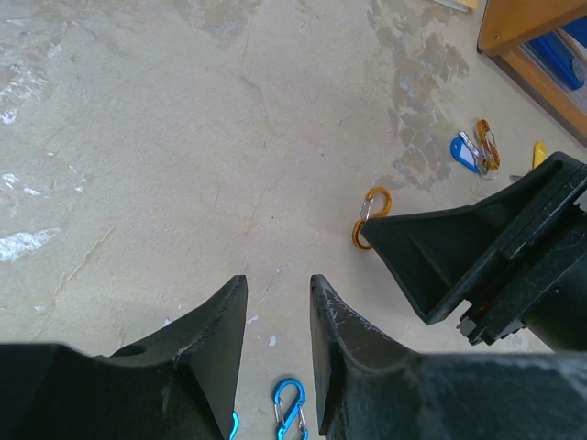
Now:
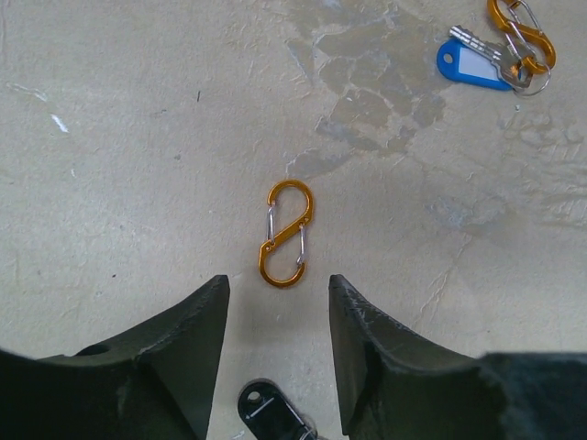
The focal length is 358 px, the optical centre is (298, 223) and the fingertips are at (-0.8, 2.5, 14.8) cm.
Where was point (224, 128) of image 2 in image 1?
[349, 147]
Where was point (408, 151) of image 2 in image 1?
[430, 191]
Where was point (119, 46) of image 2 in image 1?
[306, 77]
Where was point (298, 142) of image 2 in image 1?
[383, 168]
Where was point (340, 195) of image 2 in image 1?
[396, 205]
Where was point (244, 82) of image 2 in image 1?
[364, 123]
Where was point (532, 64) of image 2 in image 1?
[490, 163]
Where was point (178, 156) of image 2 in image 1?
[323, 154]
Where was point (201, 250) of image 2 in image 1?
[323, 216]
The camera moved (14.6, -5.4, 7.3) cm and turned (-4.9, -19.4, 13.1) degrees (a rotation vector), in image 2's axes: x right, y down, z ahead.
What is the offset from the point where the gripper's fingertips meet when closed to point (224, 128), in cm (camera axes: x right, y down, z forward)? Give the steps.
Same point in image 1: (349, 147)
Lens distortion: small
Corrected for the turn = (349, 147) rotated by (4.9, 19.4, -13.1) degrees = (460, 78)
Parallax in x = 460 − 224 = 236 px
Pixels from centre = 460 − 298 = 162 px
Depth = (focal length × move right − pixels from centre × move ahead) ÷ parallax = (358 × 14.6 − 162 × 7.3) ÷ 236 = (5226.8 − 1182.6) ÷ 236 = 4044.2 ÷ 236 = 17.1 cm
Right of the camera = (x − centre x) × depth ÷ focal length = (224 − 298) × 17.1 ÷ 358 = -3.5 cm
Down from the camera = (y − centre y) × depth ÷ focal length = (128 − 223) × 17.1 ÷ 358 = -4.5 cm
Offset = (right, down, depth) − fingertips = (-3.5, -4.5, 17.1) − (-0.8, 2.5, 14.8) = (-2.7, -7.0, 2.3) cm
Between the fingers? no
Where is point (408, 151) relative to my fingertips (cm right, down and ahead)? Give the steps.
Same point in image 1: (430, 191)
Lens distortion: small
Corrected for the turn = (430, 191) rotated by (4.9, 19.4, -13.1) degrees = (579, 97)
Parallax in x = 579 − 408 = 171 px
Pixels from centre = 579 − 298 = 281 px
Depth = (focal length × move right − pixels from centre × move ahead) ÷ parallax = (358 × 14.6 − 281 × 7.3) ÷ 171 = (5226.8 − 2051.3) ÷ 171 = 3175.5 ÷ 171 = 18.6 cm
Right of the camera = (x − centre x) × depth ÷ focal length = (408 − 298) × 18.6 ÷ 358 = 5.7 cm
Down from the camera = (y − centre y) × depth ÷ focal length = (151 − 223) × 18.6 ÷ 358 = -3.7 cm
Offset = (right, down, depth) − fingertips = (5.7, -3.7, 18.6) − (-0.8, 2.5, 14.8) = (6.5, -6.2, 3.8) cm
Between the fingers? no
